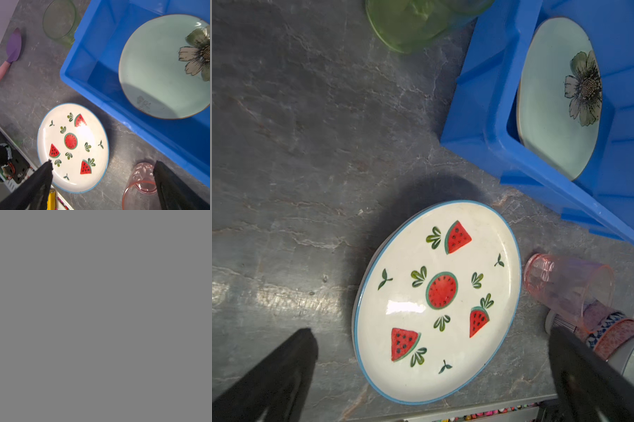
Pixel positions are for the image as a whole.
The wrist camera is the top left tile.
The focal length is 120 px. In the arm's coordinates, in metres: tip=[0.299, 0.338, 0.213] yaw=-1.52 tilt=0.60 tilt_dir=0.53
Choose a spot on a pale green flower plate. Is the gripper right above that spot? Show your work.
Pale green flower plate: pixel (160, 72)
Where the gripper would land: (126, 128)
Offset right in the image: about 0.075 m
Offset up in the image: about 0.117 m
Image right, in the arm's axes = (cos(yaw), sin(yaw)) = (cos(-1.52), sin(-1.52)) = (0.051, -0.999)
Image up, in the arm's axes = (-sin(yaw), cos(yaw)) = (0.999, 0.051)
Move = offset right * image right + offset up * image up = 0.075 * (0.051, -0.999) + 0.117 * (0.999, 0.051) = (0.121, -0.069) m
Target = tip + move = (0.299, 0.338) + (0.121, -0.069) = (0.420, 0.269) m
Distance to move = sqrt(0.121^2 + (-0.069)^2) = 0.139 m
Lined up (within 0.02 m)? 0.139 >= 0.02, so no
